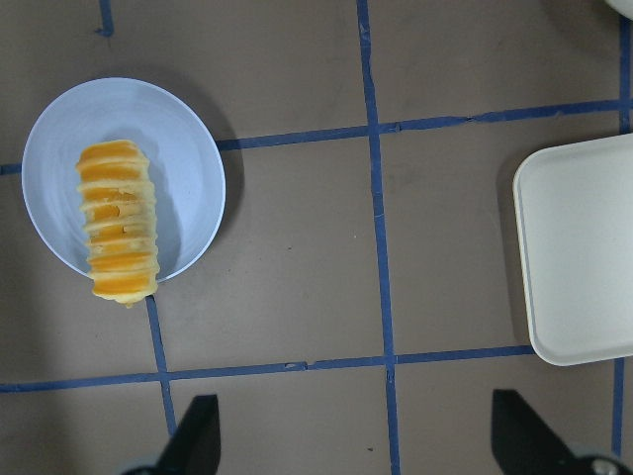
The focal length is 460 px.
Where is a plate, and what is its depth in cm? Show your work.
Location: (572, 188)
Opposite edges: (573, 144), (573, 363)
Size in pixels = 363 - 144 = 219 px
Real size: about 22.1 cm
Depth = focal length * real size / size in pixels = 460 * 22.1 / 219 = 46.4 cm
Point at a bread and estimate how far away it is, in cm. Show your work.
Location: (115, 188)
Opposite edges: (109, 142), (130, 305)
Size in pixels = sqrt((130 - 109)^2 + (305 - 142)^2) = 164 px
Real size: about 15.3 cm
Depth = focal length * real size / size in pixels = 460 * 15.3 / 164 = 42.9 cm
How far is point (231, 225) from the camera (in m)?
0.469
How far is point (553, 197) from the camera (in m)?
0.447
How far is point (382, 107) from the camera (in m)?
0.441
